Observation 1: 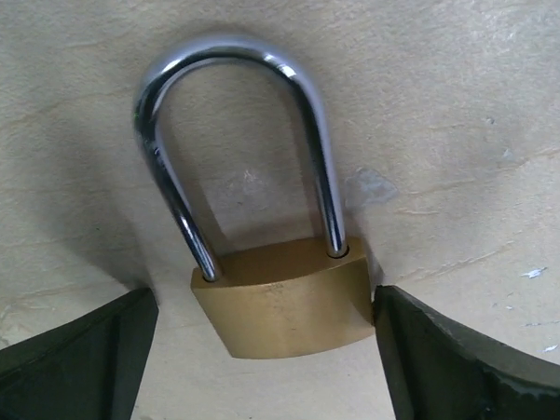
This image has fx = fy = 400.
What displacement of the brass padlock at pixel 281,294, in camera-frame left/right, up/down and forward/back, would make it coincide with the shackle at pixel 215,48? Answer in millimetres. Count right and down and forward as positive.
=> [-14, -60, -35]
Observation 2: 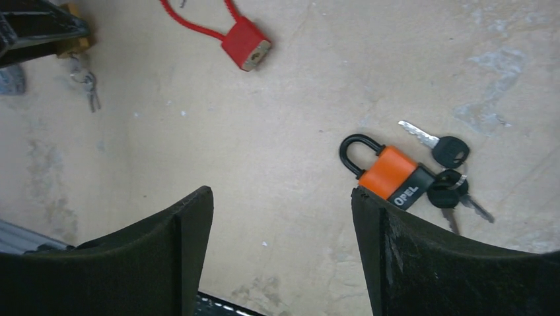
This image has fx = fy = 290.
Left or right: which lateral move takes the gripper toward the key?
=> right
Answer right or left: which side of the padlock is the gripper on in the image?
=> left
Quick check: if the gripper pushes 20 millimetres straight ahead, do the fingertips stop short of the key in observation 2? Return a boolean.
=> true
